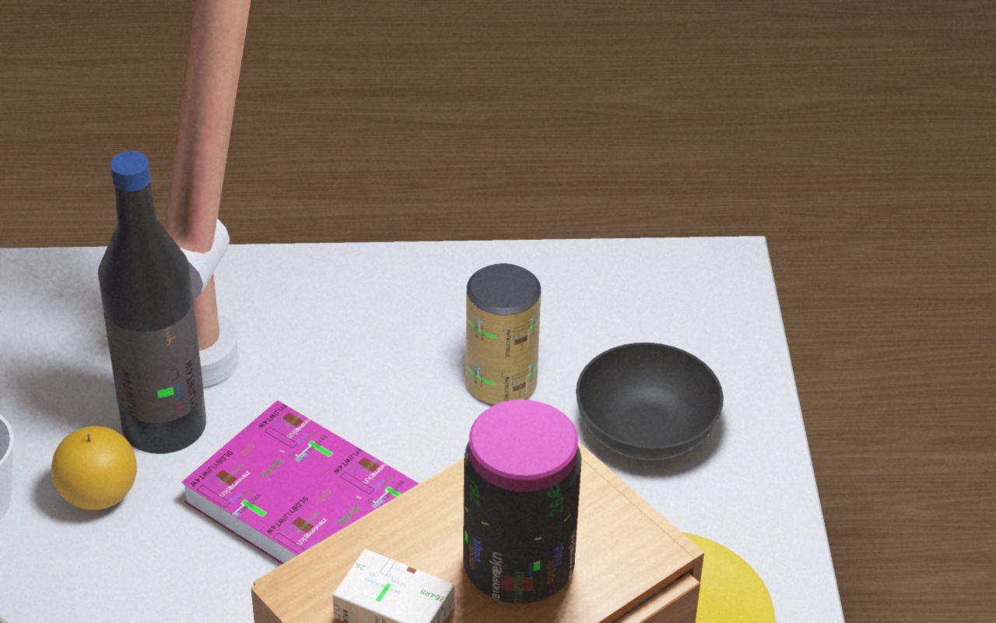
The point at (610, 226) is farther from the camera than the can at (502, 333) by 1.55 m.
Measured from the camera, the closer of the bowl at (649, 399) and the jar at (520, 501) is the jar.
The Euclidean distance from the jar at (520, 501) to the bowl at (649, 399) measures 0.61 m.
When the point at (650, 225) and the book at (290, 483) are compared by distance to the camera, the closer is the book at (290, 483).
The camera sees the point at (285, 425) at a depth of 1.84 m.
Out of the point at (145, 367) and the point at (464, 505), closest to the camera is the point at (464, 505).
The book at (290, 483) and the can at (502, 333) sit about 0.23 m from each other.
